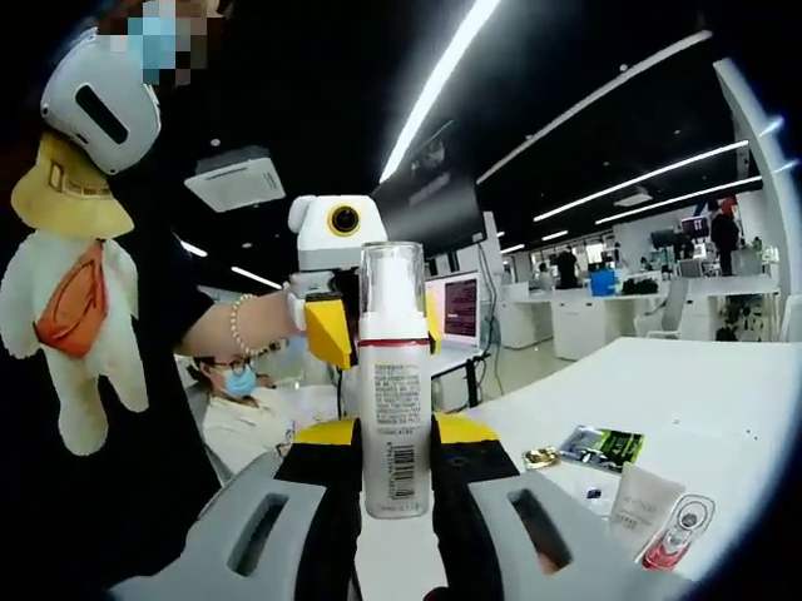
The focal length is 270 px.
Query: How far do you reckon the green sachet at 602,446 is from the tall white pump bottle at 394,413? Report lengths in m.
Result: 0.487
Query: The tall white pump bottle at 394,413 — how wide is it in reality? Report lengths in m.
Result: 0.027
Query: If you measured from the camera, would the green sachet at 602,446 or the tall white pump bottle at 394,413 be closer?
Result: tall white pump bottle
